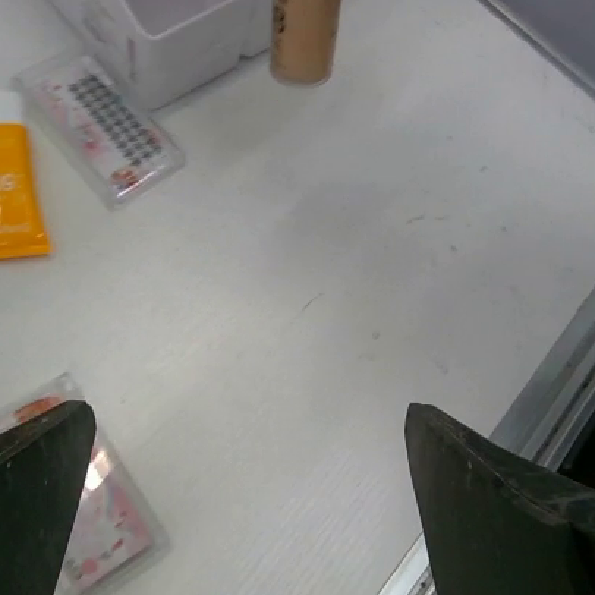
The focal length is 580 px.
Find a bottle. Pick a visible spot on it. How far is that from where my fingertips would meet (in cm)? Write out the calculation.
Where the fingertips would meet: at (246, 416), depth ≈ 14.9 cm
Bottle: at (305, 19), depth ≈ 28.4 cm
Forward = object depth - fingertip depth = 28.4 - 14.9 = 13.5 cm
Right of the fingertips ≈ 2.4 cm
Down from the fingertips ≈ -18.2 cm
Straight-line distance = √(forward² + right² + down²) = √(13.5² + 2.4² + (-18.2)²) = 22.8 cm
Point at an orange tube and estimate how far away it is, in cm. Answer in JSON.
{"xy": [9, 227], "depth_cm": 36.2}
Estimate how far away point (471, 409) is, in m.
0.405
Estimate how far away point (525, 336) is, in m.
0.431
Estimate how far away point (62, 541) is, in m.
0.130
